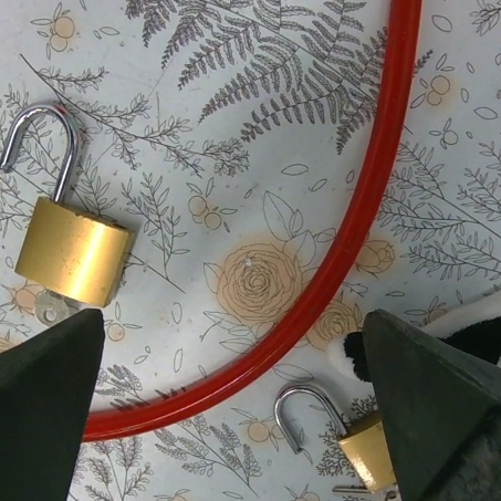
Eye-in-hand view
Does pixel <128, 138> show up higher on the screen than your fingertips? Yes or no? Yes.
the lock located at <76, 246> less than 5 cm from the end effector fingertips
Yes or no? No.
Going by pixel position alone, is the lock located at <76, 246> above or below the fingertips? Above.
